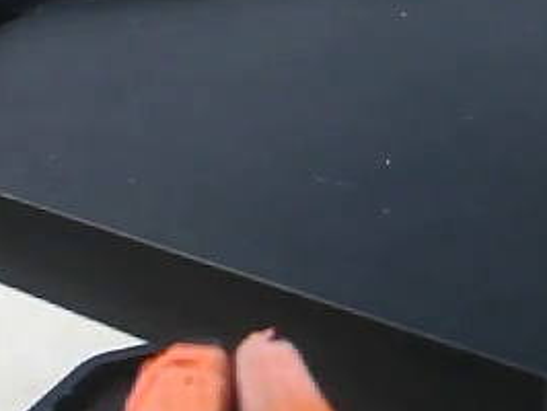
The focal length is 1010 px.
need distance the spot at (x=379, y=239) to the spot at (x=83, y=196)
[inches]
About 2.5 inches, straight-line.

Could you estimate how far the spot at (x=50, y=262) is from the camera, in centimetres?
Close to 21.6 centimetres.

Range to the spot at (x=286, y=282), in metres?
Maybe 0.186 metres.

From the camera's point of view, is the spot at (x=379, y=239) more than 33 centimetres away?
Nope.

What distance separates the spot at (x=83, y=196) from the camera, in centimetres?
Maybe 21.6 centimetres.

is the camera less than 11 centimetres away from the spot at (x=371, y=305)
Nope.

